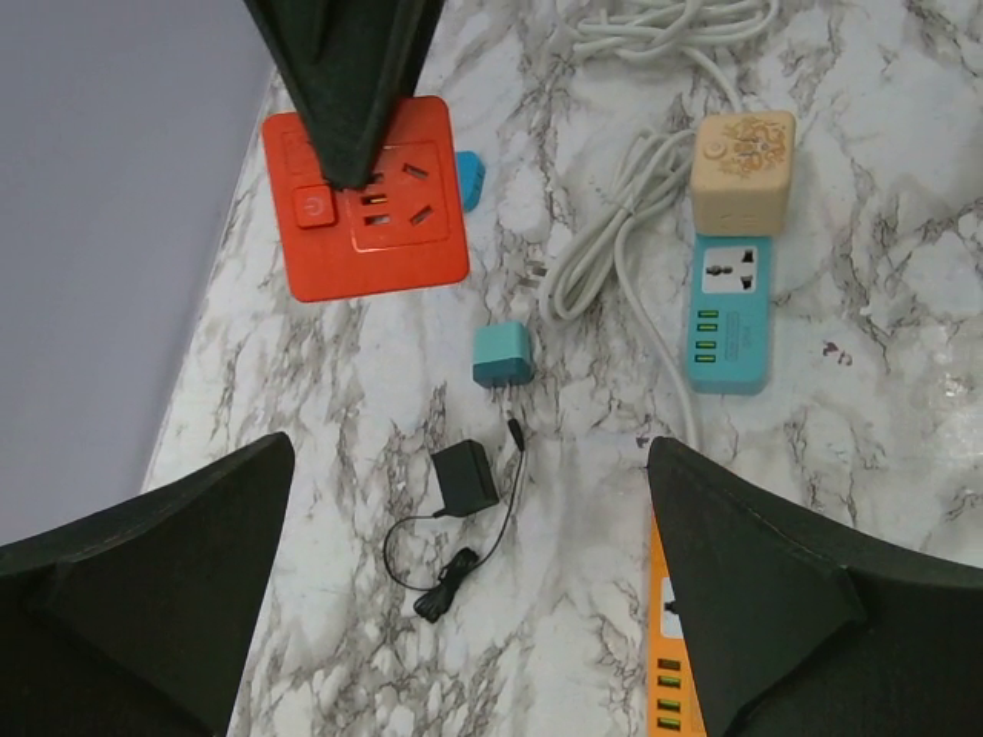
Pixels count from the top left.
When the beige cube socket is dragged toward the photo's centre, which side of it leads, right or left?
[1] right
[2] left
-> 2
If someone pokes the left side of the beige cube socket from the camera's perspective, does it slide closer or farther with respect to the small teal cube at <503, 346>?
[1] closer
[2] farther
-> 2
